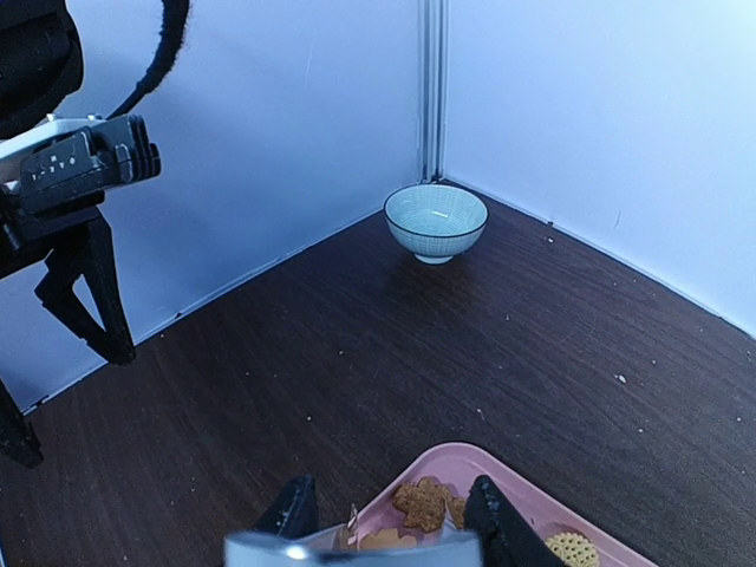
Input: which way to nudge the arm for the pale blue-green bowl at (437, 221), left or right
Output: Right!
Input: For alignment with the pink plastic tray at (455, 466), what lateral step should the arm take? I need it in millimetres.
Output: Best guess: 49 millimeters to the right.
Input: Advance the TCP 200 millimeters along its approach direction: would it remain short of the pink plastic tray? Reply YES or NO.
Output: NO.
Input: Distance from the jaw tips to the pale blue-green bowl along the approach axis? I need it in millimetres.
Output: Around 382 millimeters to go.
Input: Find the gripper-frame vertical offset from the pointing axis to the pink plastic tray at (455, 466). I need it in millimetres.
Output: It's 141 millimeters down.
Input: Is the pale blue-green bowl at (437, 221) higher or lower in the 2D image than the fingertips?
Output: The pale blue-green bowl at (437, 221) is higher in the 2D image.
